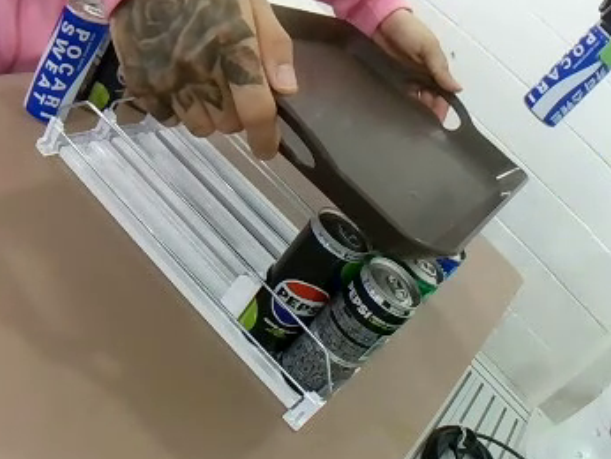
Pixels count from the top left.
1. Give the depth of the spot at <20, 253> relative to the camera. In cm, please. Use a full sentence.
From the lens, the spot at <20, 253> is about 49.5 cm away.
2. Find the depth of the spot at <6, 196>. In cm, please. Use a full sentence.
The spot at <6, 196> lies at roughly 53.1 cm from the camera.
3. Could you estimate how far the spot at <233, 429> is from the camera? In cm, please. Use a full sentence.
The spot at <233, 429> lies at roughly 49.2 cm from the camera.
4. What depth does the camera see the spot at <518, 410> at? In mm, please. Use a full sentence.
The spot at <518, 410> lies at roughly 1052 mm from the camera.
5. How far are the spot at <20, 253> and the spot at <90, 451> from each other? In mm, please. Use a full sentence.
The Euclidean distance from the spot at <20, 253> to the spot at <90, 451> measures 183 mm.
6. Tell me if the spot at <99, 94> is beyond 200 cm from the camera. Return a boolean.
False
